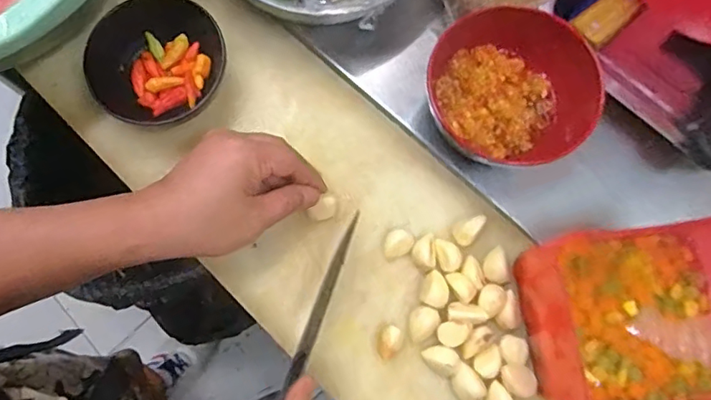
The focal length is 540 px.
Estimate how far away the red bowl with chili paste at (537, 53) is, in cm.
42.6
